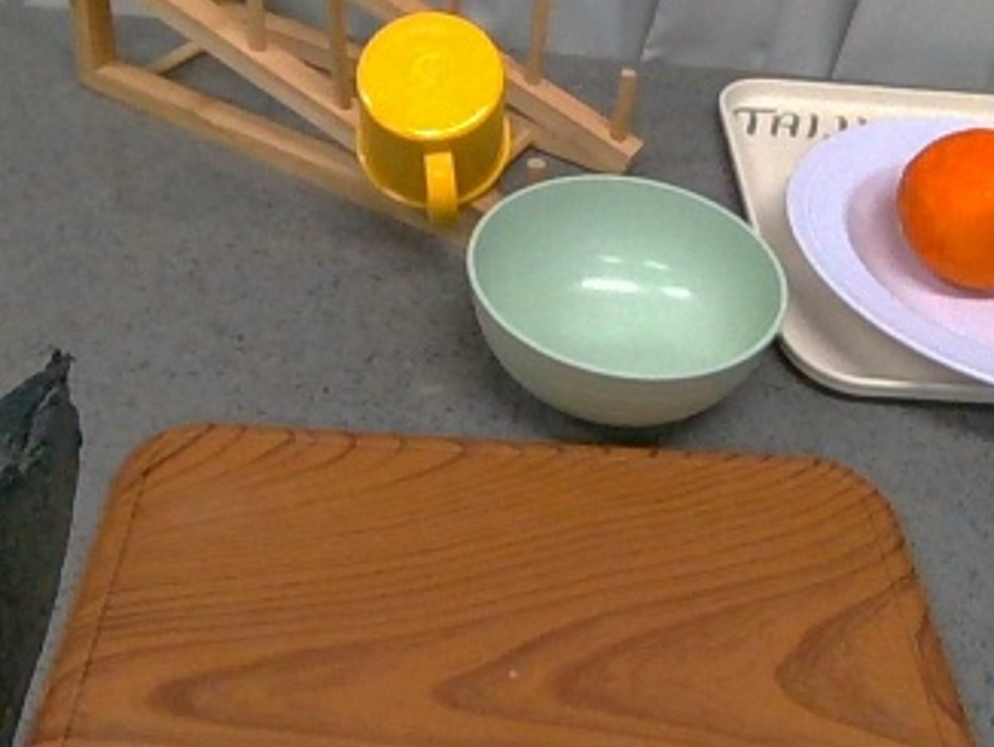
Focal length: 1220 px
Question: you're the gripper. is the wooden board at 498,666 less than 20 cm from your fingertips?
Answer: No.

